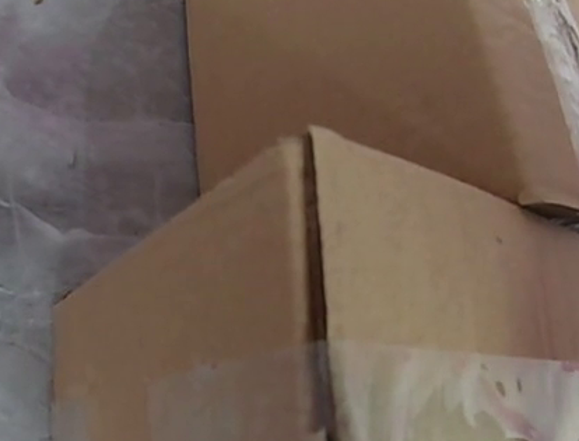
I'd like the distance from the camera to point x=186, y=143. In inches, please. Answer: 11.1 in.
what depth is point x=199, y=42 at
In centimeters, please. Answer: 28.1 cm.
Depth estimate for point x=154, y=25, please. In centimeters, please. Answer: 28.7 cm.
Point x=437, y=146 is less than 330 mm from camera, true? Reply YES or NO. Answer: YES.
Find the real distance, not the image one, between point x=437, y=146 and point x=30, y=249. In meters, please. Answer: 0.160 m.
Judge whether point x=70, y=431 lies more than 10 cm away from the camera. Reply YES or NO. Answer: YES.
